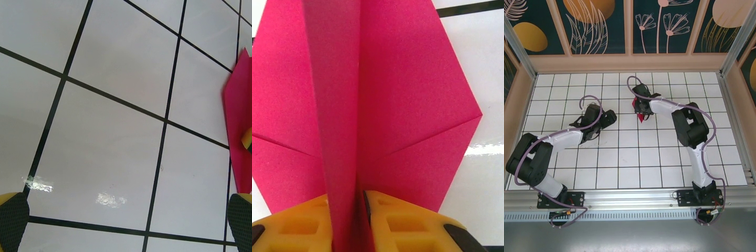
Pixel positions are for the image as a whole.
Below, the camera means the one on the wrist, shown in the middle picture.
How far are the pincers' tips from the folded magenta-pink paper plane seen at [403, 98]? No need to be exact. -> Approximately 2 in
